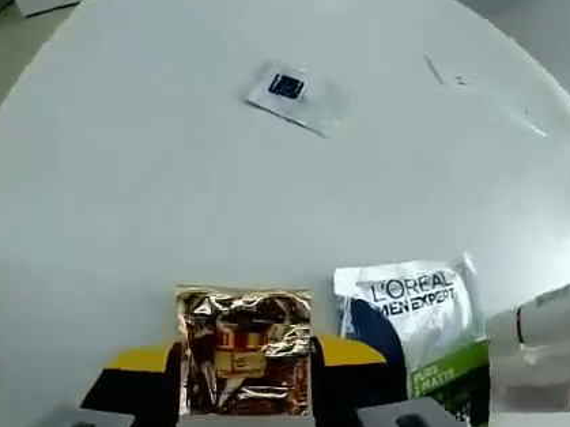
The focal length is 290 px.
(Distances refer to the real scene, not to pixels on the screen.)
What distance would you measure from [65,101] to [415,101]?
0.303 meters

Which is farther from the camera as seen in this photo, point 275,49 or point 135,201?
point 275,49

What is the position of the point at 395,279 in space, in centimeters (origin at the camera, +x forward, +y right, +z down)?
(15.6, 6.5, 3.8)

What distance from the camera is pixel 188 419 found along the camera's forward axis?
106 mm

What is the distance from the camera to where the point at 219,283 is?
13.7cm

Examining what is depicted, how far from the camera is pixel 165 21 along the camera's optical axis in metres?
0.222

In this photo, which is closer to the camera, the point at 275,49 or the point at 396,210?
the point at 396,210

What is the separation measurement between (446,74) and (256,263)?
333mm

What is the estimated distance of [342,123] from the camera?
201 mm

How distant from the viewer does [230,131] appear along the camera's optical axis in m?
0.177

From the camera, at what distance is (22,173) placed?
131 mm

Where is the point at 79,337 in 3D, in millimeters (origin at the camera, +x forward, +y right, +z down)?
(107, -100, 64)

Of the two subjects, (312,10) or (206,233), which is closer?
(206,233)

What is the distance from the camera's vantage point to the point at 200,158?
16.4 cm

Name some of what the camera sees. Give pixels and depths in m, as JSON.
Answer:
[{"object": "shiny gold packet", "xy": [242, 351], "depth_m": 0.094}]

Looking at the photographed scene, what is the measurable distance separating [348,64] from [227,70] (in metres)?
0.115

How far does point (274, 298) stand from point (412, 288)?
0.095 meters

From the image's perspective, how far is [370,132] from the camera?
20.5 cm
